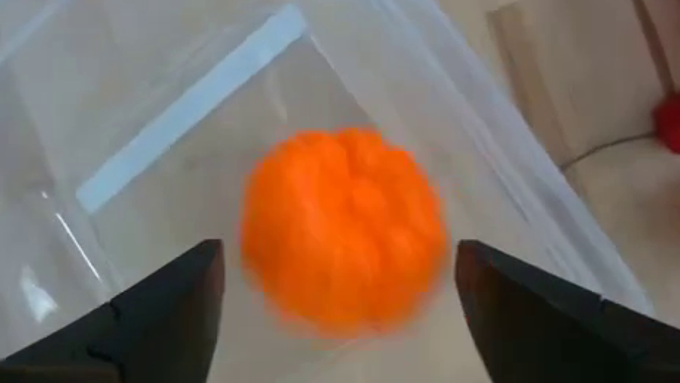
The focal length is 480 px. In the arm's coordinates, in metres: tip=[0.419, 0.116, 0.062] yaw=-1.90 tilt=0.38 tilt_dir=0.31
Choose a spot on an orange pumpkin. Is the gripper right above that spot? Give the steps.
Orange pumpkin: at (345, 236)
Spot straight below the gripper: (362, 247)
Offset right in the image ~ -0.005 m
Offset up in the image ~ 0.002 m
Image right, in the arm's axes = (cos(yaw), sin(yaw)) = (cos(-1.90), sin(-1.90)) = (-0.323, -0.946)
Image up, in the arm's axes = (-sin(yaw), cos(yaw)) = (0.946, -0.323)
Move = offset right * image right + offset up * image up = -0.005 * (-0.323, -0.946) + 0.002 * (0.946, -0.323) = (0.004, 0.004) m
New position = tip + move = (0.419, 0.116) + (0.004, 0.004) = (0.423, 0.120) m
Length of the move = sqrt(0.004**2 + 0.004**2) = 0.006 m
Lined up (within 0.02 m)? 0.006 < 0.02, so yes
